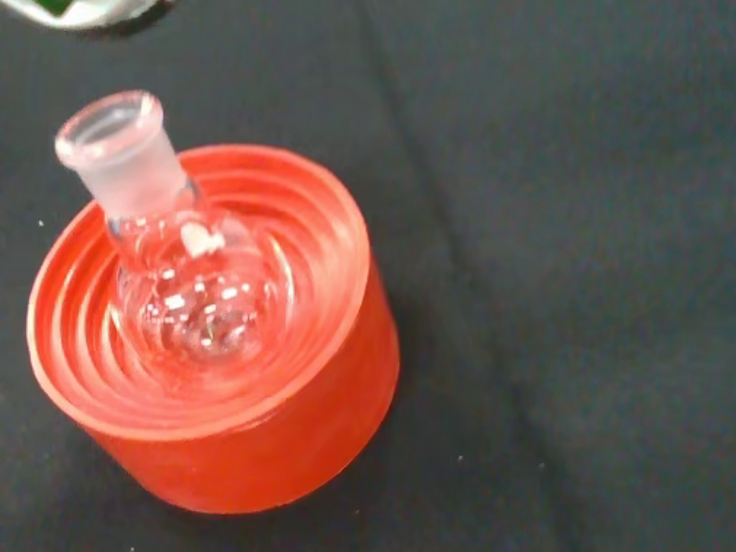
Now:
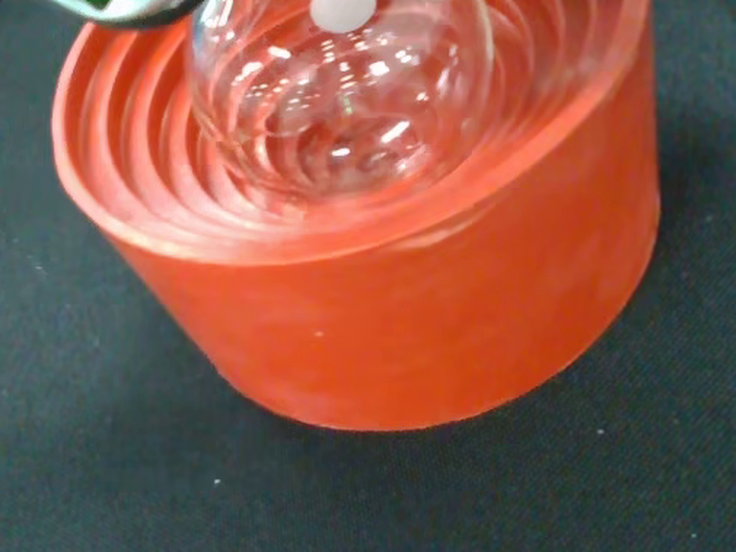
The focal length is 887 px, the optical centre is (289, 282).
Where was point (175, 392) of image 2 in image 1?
[102, 490]
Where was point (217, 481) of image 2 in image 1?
[132, 549]
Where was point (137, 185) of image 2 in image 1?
[79, 370]
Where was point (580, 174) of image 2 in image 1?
[331, 383]
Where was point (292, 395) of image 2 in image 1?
[179, 496]
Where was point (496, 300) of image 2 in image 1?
[292, 447]
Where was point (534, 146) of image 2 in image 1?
[303, 375]
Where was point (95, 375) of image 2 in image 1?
[47, 478]
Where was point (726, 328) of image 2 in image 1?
[427, 447]
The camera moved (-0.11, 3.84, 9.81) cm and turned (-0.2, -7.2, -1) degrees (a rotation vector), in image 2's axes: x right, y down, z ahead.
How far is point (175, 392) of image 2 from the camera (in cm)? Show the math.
In image 1: (102, 490)
Lens distortion: small
With the camera's turn undone = (102, 490) rotated by (0.2, 7.2, 1) degrees = (213, 481)
Disparity in y = 481 - 392 = 89 px
Pixels from centre = 481 - 282 = 199 px
Depth = (focal length · move down - pixels from centre · move ahead) / disparity = (887 · 3.84 - 199 · 9.81) / 89 = (3406.08 - 1952.19) / 89 = 1453.89 / 89 = 16.3 cm
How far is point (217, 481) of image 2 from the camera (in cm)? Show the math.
In image 1: (132, 549)
Lens distortion: small
With the camera's turn undone = (132, 549) rotated by (0.2, 7.2, 1) degrees = (241, 540)
Disparity in y = 540 - 481 = 59 px
Pixels from centre = 540 - 282 = 258 px
Depth = (focal length · move down - pixels from centre · move ahead) / disparity = (887 · 3.84 - 258 · 9.81) / 59 = (3406.08 - 2530.98) / 59 = 875.1 / 59 = 14.8 cm
